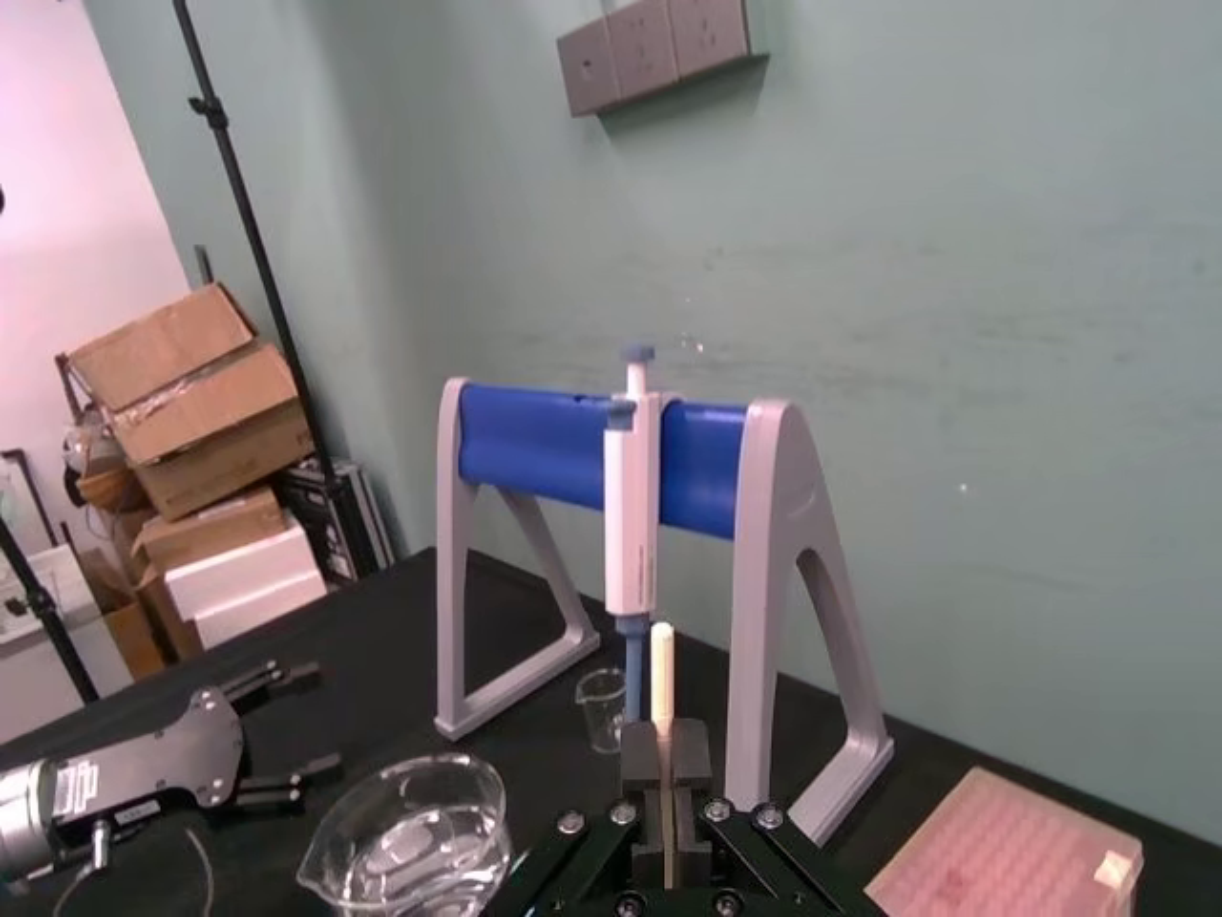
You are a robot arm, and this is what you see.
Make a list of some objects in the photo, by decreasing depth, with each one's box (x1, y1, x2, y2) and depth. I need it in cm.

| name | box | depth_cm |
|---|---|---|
| brown cardboard box | [105, 602, 166, 680] | 202.5 |
| brown cardboard box | [136, 565, 202, 661] | 190.9 |
| brown cardboard box | [111, 342, 296, 466] | 176.3 |
| brown cardboard box | [132, 487, 284, 571] | 175.3 |
| brown cardboard box | [134, 397, 313, 520] | 174.6 |
| white box | [164, 514, 319, 621] | 171.5 |
| white box | [195, 569, 327, 650] | 170.7 |
| brown cardboard box | [69, 285, 254, 411] | 169.2 |
| white box | [0, 546, 132, 743] | 114.0 |
| black tripod pole | [0, 518, 99, 705] | 104.5 |
| gray wall socket | [558, 19, 621, 117] | 84.2 |
| small glass beaker | [575, 669, 626, 755] | 57.4 |
| small glass beaker | [296, 755, 510, 917] | 38.0 |
| blue and gray stand | [435, 378, 894, 842] | 36.8 |

